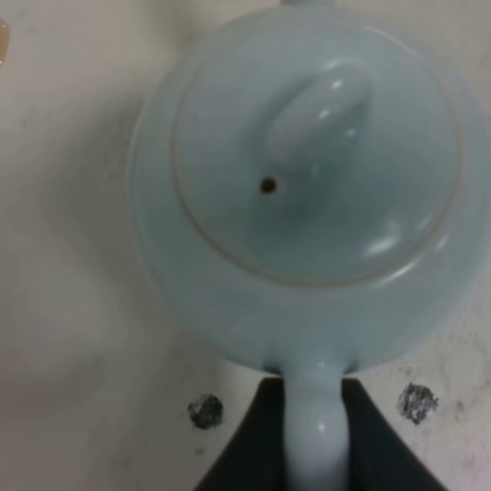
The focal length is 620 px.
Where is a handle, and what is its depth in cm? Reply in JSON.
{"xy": [314, 441], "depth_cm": 9.1}
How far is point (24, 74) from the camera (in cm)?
19.2
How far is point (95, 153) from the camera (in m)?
0.19
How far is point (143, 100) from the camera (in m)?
0.19
